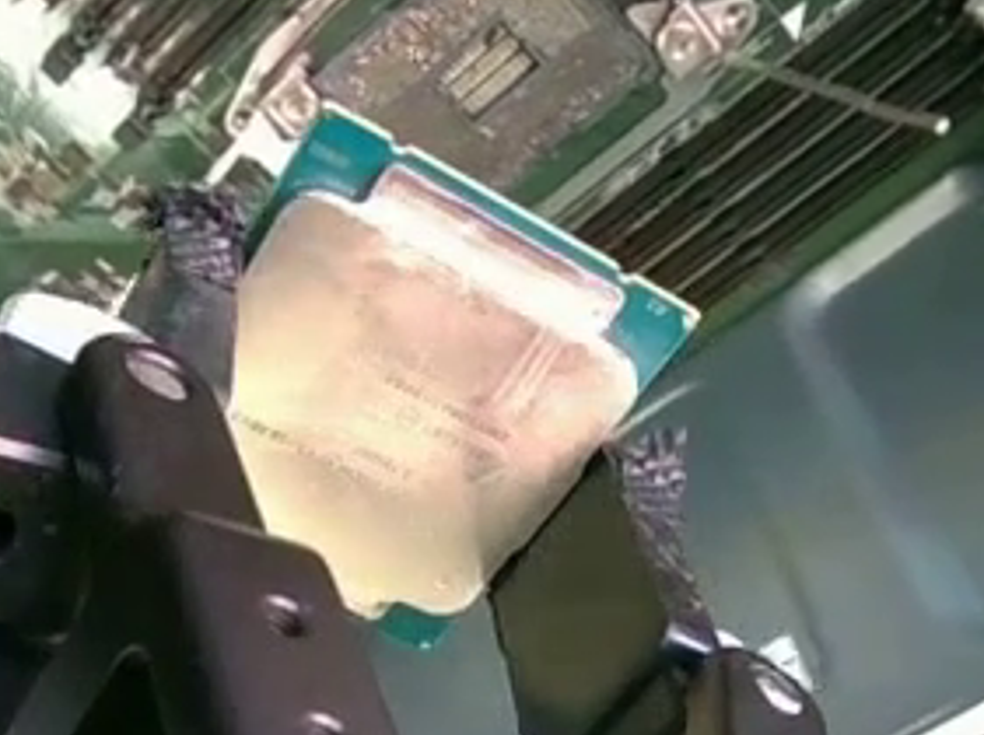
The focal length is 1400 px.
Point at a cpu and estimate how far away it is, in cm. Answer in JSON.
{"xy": [432, 390], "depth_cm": 14.3}
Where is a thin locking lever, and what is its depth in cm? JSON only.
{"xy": [821, 92], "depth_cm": 30.6}
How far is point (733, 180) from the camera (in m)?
0.32
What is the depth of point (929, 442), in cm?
27.2
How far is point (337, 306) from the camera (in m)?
0.14
